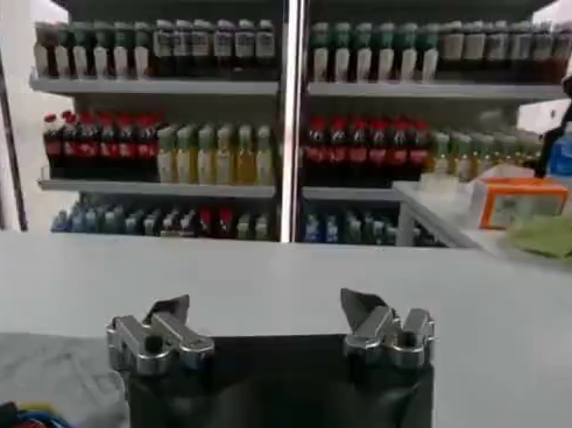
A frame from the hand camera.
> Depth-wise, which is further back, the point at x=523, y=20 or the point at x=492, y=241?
Between the point at x=523, y=20 and the point at x=492, y=241, the more distant from the lens is the point at x=523, y=20.
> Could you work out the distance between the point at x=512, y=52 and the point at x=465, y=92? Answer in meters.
The estimated distance from the point at x=465, y=92 to the point at x=512, y=52 is 0.20m.
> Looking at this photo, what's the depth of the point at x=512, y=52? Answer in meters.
The distance from the camera to the point at x=512, y=52 comes out to 1.32m.
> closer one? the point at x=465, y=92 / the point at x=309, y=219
Of the point at x=465, y=92 and the point at x=309, y=219, the shallower in depth is the point at x=465, y=92.
